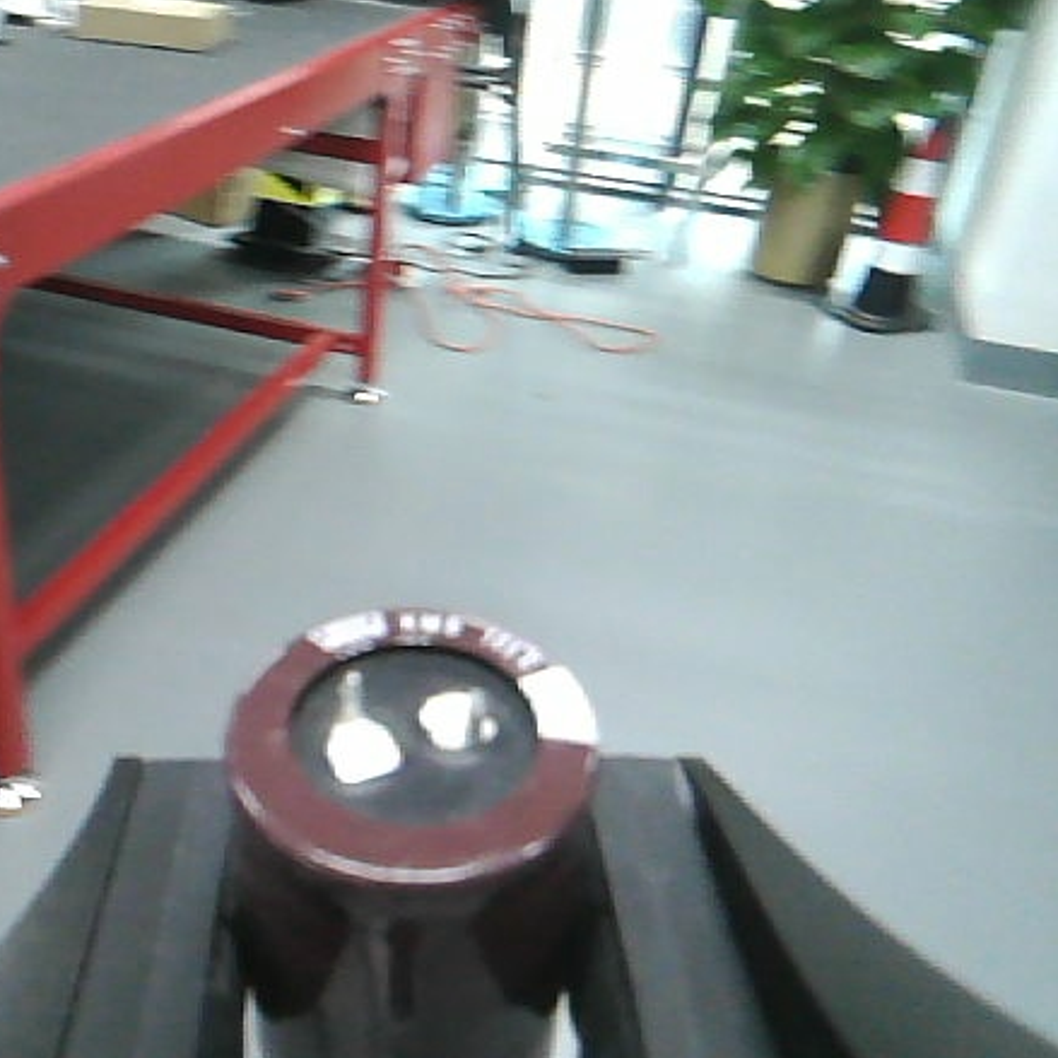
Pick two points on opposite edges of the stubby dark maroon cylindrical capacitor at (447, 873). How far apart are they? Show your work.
True size: about 2.8 cm
Edges: (234, 873), (577, 873)
Size in pixels = 577 - 234 = 343 px
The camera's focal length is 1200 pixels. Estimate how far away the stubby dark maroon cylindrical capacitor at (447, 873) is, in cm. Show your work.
Depth = focal length * true size / size in pixels = 1200 * 2.8 / 343 = 9.8 cm
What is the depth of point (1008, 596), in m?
2.165
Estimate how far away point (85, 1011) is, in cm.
8.5
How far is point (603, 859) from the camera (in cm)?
10.0
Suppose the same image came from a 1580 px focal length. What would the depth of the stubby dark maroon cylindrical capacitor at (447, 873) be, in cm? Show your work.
Depth = focal length * true size / size in pixels = 1580 * 2.8 / 343 = 12.9 cm
